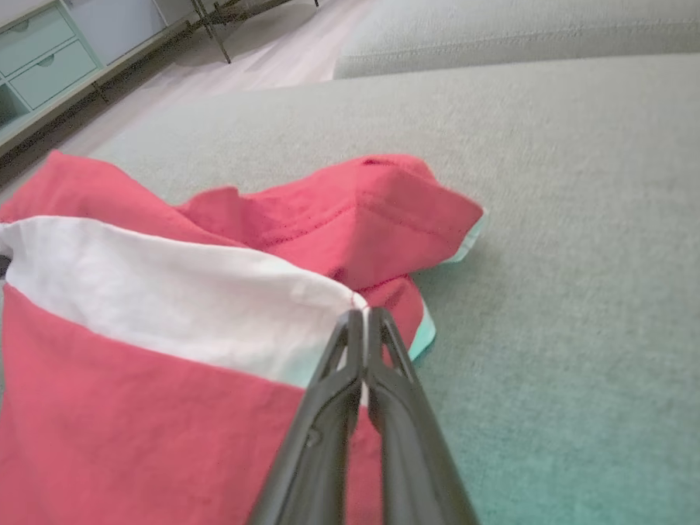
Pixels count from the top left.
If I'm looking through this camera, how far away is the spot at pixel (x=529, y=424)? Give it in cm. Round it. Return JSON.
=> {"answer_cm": 12}
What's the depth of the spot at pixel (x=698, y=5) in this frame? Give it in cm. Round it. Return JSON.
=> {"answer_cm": 37}
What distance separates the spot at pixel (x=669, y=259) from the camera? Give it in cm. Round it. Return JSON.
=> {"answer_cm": 14}
